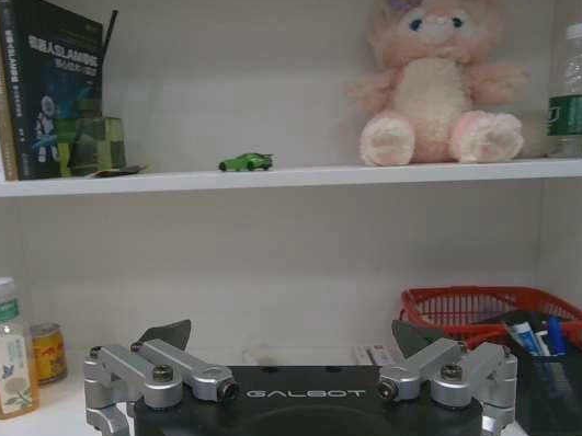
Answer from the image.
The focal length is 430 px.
Check whether the distance from the camera to the tiny green toy car at <244, 160> exceeds 38 cm.
(A) Yes
(B) No
(A) Yes
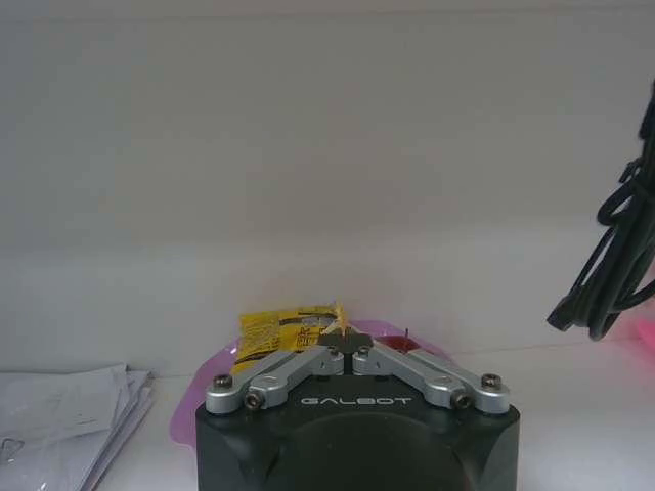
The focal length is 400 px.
Check whether the distance from the camera to the spot at pixel <302, 84> exceeds 20 cm.
(A) Yes
(B) No
(A) Yes
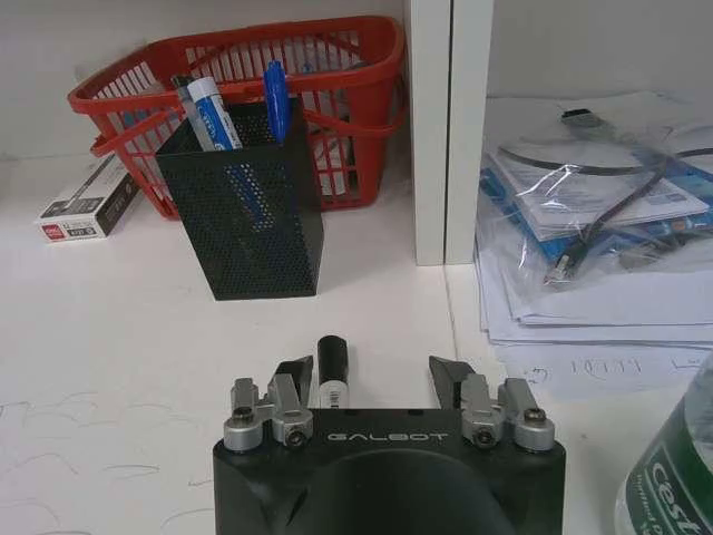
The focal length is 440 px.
Check whether the distance from the camera to the table at <135, 368> exceeds 58 cm.
(A) Yes
(B) No
(B) No
